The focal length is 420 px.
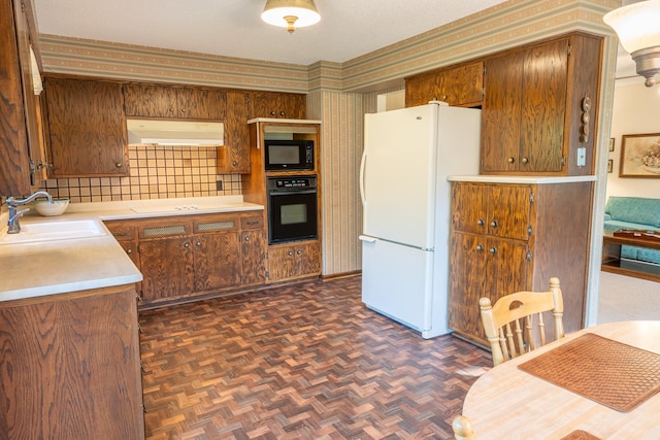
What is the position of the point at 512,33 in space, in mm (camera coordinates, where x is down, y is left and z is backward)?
(-1306, -1273, -2951)

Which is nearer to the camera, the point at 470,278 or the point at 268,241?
the point at 470,278

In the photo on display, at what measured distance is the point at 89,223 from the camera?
10.7ft

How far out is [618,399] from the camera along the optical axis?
3.62ft

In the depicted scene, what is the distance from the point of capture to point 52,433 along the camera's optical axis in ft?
5.20

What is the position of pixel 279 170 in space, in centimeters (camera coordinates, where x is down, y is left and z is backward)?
(-53, 53, -449)

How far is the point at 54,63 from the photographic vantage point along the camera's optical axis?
360 cm

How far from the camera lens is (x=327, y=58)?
4488mm

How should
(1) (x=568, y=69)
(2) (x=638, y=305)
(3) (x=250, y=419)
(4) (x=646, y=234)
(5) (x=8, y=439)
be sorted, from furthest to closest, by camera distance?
(4) (x=646, y=234)
(2) (x=638, y=305)
(1) (x=568, y=69)
(3) (x=250, y=419)
(5) (x=8, y=439)

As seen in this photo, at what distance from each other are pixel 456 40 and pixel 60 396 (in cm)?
340

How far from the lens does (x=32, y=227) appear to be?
3.03 m

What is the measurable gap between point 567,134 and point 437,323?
1.64m

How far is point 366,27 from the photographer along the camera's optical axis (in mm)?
3436

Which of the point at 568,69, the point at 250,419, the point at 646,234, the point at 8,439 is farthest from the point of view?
the point at 646,234

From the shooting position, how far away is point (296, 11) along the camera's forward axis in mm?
2525

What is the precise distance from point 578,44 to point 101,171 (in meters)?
3.97

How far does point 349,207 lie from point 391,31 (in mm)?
2086

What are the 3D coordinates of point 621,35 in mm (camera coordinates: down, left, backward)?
(-573, -905, -1311)

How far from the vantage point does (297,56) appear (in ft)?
14.4

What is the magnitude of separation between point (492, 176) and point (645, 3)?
6.25ft

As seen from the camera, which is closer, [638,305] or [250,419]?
[250,419]

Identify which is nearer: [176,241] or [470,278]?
[470,278]

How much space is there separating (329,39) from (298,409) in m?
3.05
